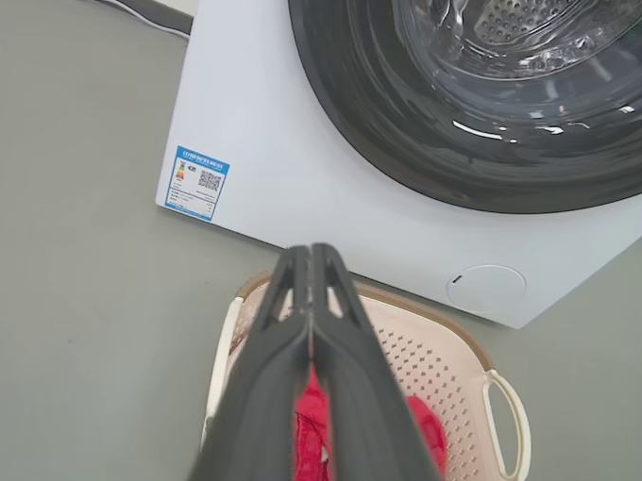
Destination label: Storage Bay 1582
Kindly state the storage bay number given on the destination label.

1582

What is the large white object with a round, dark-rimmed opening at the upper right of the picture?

A front-loading washing machine

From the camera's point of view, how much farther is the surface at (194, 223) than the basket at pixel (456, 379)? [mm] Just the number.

154

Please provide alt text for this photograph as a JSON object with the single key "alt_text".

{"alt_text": "A grey gripper above a pale perforated basket containing red fabric, in front of a white front-loading washing machine on a grey floor."}

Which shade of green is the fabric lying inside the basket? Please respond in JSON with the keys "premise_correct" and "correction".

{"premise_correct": false, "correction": "The fabric inside the basket is red, not green."}

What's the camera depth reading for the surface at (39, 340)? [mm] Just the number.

543

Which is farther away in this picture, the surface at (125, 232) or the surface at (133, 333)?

surface at (125, 232)

